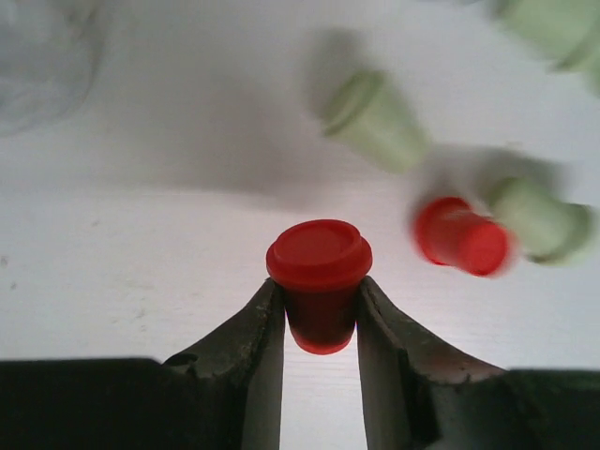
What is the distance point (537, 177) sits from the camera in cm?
18.9

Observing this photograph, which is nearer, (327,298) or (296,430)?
(327,298)

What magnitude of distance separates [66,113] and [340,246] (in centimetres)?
14.2

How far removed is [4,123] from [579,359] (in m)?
0.337

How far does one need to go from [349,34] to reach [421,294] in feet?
0.454

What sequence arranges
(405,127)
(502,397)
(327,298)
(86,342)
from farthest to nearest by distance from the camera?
(86,342) → (405,127) → (327,298) → (502,397)

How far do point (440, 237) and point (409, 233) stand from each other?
0.020m

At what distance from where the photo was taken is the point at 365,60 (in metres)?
0.169

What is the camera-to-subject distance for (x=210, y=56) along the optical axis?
0.542ft

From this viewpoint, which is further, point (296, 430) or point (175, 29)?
point (296, 430)

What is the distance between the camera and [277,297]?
0.119 meters

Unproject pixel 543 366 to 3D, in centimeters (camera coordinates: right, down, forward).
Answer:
(14.8, 8.5, 22.2)

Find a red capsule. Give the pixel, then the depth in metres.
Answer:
(319, 267), 0.118 metres

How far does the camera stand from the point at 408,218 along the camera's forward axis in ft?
0.626

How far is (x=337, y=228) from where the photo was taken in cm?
13.4

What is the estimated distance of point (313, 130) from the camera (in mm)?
176

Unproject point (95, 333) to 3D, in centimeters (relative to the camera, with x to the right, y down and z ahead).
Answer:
(-11.3, 5.8, 20.0)

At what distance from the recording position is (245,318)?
0.322 ft
